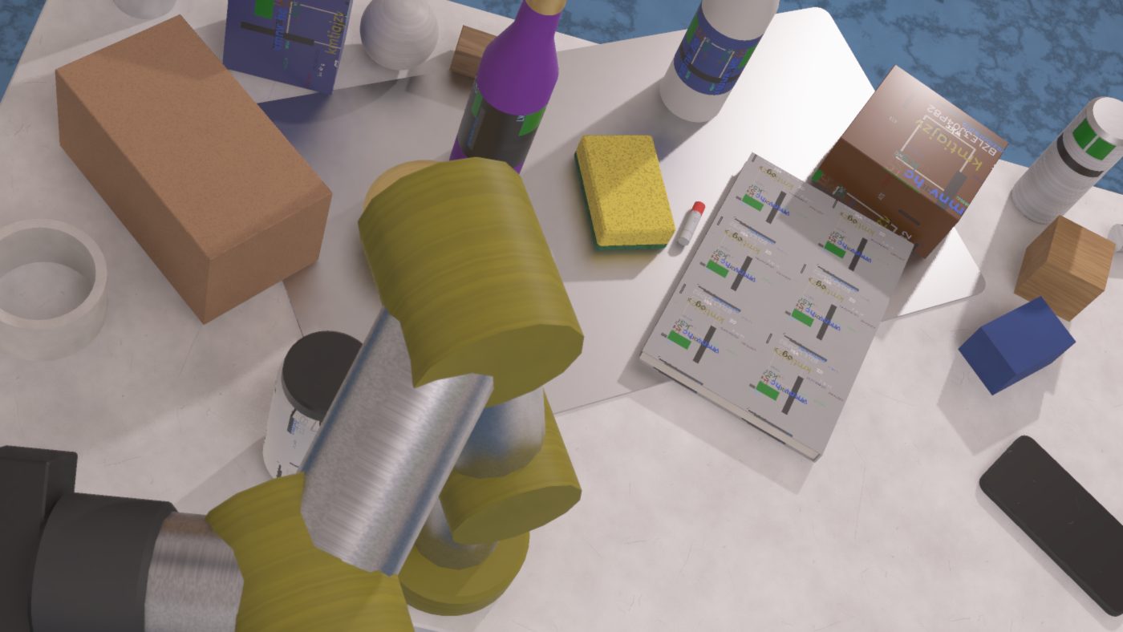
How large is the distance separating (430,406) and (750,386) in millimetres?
542

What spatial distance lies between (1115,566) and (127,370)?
796 mm

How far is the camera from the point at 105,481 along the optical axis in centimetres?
101.5

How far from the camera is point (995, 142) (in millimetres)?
1304

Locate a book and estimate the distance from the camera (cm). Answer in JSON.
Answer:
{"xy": [779, 306], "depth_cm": 121.5}

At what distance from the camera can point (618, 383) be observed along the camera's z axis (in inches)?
45.54

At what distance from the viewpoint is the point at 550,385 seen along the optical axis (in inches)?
44.89

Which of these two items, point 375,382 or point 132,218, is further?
point 132,218

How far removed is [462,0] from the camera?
221.6 cm

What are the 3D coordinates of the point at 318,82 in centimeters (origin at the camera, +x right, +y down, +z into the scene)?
(-20.3, -19.5, 121.0)

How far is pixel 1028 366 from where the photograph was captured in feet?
4.010

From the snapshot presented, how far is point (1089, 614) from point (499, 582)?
49.4 cm

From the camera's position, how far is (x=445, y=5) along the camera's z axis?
1.308 meters

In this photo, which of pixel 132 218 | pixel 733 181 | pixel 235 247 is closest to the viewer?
pixel 235 247

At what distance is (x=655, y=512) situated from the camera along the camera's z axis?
1.112m

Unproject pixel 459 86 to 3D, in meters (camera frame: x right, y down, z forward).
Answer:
(-0.089, -0.200, 1.263)

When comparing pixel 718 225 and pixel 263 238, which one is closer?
pixel 263 238

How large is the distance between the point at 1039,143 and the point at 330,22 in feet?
5.148
